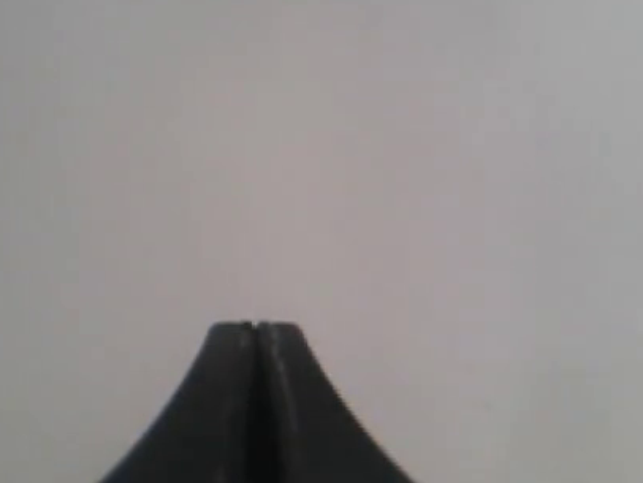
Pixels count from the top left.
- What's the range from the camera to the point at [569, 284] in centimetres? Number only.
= 70.1
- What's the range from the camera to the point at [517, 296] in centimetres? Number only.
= 70.2
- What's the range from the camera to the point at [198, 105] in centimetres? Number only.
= 66.6
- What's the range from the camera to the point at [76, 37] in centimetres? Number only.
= 64.8
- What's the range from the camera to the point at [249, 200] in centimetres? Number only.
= 68.1
